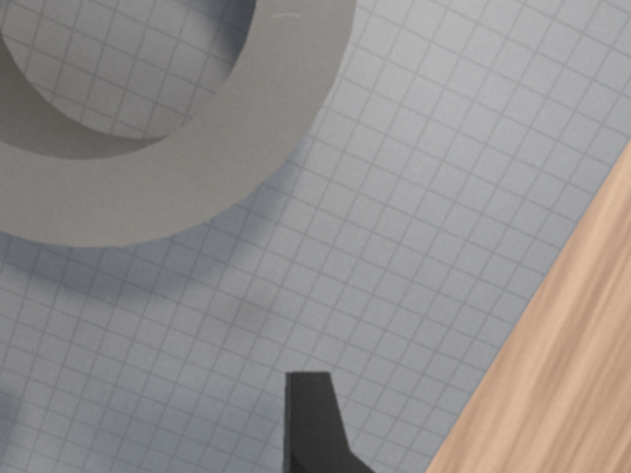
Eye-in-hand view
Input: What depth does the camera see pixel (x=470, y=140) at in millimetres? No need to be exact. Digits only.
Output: 167
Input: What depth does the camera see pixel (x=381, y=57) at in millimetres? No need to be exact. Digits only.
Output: 160
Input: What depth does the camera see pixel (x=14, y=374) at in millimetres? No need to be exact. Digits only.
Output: 181
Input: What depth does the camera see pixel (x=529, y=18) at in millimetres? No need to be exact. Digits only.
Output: 159
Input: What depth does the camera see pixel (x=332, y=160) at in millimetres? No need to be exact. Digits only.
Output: 166
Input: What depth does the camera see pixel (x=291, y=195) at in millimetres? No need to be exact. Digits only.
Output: 169
